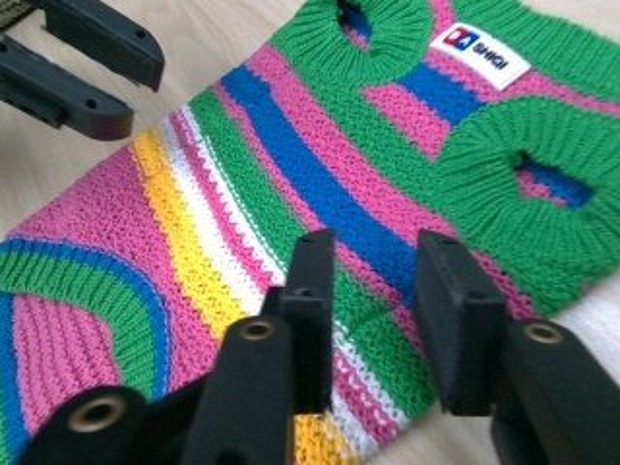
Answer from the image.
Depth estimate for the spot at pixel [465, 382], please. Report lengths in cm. Somewhere near 7.4 cm.
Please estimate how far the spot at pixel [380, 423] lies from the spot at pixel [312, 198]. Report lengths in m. Just about 0.076 m.
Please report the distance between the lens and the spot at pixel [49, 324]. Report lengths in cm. About 17.3 cm from the camera.
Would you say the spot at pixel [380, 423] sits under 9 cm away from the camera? no
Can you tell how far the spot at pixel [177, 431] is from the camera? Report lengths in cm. It's roughly 6.3 cm from the lens.
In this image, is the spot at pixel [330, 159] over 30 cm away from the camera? no
